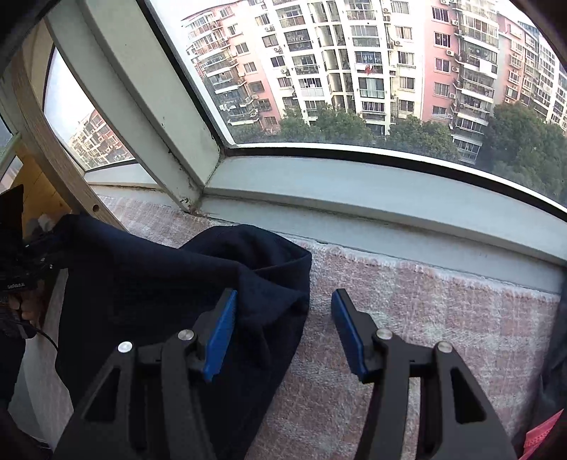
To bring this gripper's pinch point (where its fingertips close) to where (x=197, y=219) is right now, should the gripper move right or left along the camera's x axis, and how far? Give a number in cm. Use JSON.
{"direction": "left", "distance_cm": 7.4}

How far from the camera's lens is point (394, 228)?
12.2 centimetres

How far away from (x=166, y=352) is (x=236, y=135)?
17.1cm

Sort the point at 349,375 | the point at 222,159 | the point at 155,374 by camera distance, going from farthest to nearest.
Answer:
the point at 222,159
the point at 349,375
the point at 155,374

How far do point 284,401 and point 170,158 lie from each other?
19.0 centimetres

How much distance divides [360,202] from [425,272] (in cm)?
5.8

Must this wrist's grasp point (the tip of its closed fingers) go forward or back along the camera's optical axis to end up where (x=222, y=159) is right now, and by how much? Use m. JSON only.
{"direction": "forward", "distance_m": 0.057}

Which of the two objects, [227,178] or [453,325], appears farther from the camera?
[227,178]

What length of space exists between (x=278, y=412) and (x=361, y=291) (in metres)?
0.08

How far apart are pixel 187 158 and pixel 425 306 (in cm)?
19.7

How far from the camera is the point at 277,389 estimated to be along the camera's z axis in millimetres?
94

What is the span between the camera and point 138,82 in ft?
0.32

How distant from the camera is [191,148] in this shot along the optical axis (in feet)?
0.52

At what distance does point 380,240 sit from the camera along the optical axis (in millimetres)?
121

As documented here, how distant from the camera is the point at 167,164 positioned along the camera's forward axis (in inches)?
6.15

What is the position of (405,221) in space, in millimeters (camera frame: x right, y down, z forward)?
(75, -9, 120)

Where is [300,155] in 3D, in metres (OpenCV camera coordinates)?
(0.012, -0.061, 0.158)

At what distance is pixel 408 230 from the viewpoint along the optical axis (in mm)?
119

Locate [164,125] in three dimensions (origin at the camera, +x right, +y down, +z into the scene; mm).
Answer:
(-91, -84, 131)

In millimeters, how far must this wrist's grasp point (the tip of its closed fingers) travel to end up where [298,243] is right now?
33

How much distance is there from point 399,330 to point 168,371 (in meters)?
0.10

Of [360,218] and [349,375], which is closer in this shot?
[349,375]

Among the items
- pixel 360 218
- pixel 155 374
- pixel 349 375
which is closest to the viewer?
pixel 155 374

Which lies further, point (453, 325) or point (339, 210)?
point (339, 210)

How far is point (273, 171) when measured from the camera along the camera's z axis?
0.16m

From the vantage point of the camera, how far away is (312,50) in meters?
0.09

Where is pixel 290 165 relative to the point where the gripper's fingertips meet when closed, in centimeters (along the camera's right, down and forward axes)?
(0.3, -8.9, 2.8)
